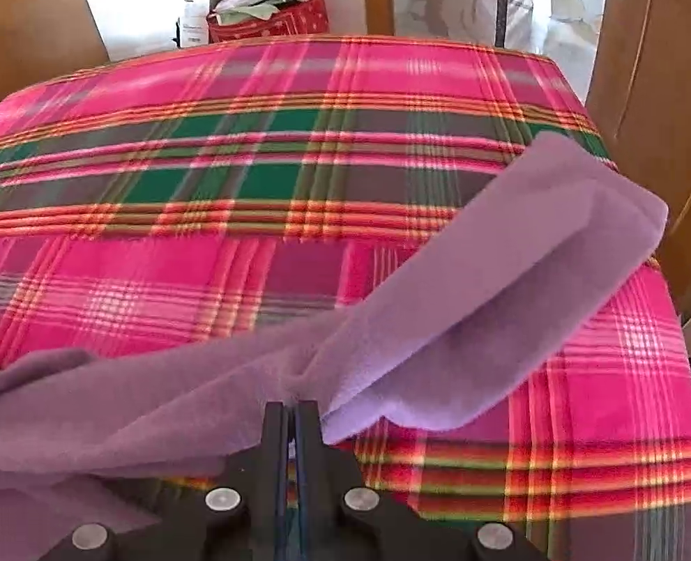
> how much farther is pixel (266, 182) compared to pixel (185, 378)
Close to 104 mm.
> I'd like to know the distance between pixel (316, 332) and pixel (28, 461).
Estimated: 131 mm.
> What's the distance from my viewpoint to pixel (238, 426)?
Looks like 134 mm.
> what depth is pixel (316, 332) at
Roughly 162 mm.
